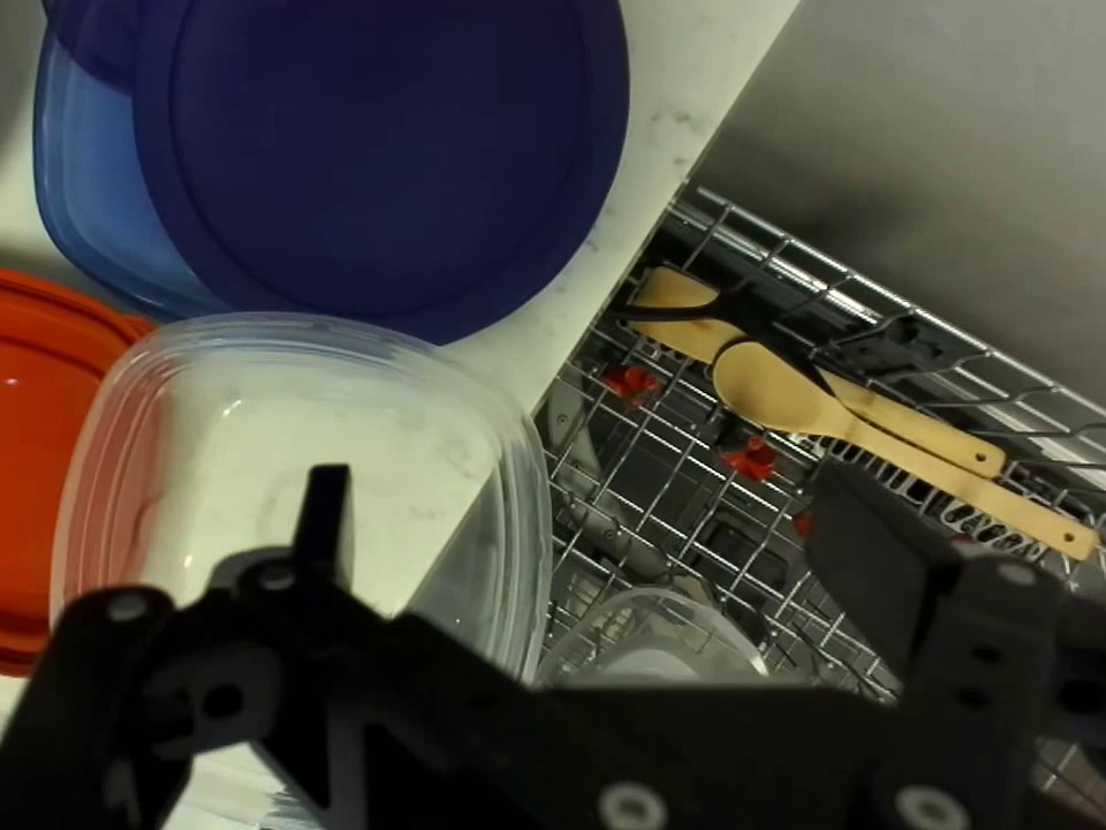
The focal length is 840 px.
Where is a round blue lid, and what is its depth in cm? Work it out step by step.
Position in the image: (380, 140)
Edges: (143, 171), (615, 171)
Size in pixels = 615 - 143 = 472 px
True size: about 18.2 cm
Distance from the camera = focal length * true size / size in pixels = 840 * 18.2 / 472 = 32.4 cm
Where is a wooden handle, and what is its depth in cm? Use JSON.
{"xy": [1000, 503], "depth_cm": 63.7}
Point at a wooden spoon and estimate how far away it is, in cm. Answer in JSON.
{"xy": [764, 390], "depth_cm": 65.5}
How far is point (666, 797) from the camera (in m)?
0.070
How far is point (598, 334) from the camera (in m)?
0.688
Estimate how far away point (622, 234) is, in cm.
32.4
